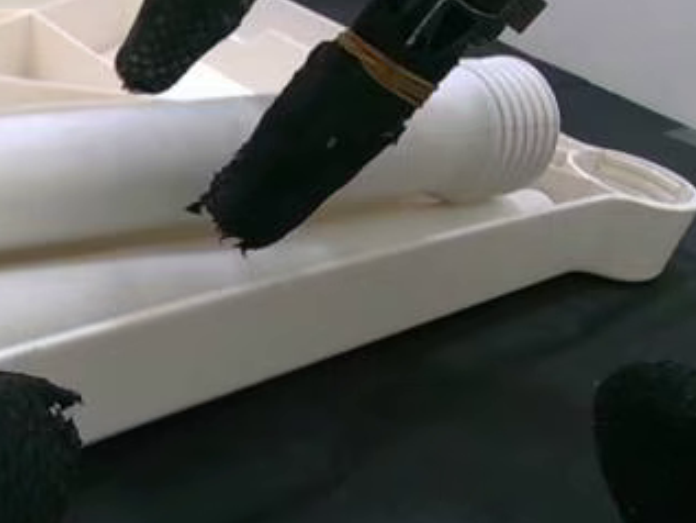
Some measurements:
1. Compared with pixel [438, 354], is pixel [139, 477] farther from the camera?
No
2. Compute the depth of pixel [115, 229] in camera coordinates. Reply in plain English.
201 millimetres, roughly.
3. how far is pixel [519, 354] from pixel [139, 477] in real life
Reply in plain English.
Roughly 132 millimetres.
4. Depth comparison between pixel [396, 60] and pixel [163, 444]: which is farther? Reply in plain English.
Probably pixel [163, 444].
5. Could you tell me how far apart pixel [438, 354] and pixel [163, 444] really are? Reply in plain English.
approx 94 millimetres
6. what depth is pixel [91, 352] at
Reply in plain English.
178 millimetres, roughly.
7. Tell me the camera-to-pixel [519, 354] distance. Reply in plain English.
Roughly 279 millimetres.
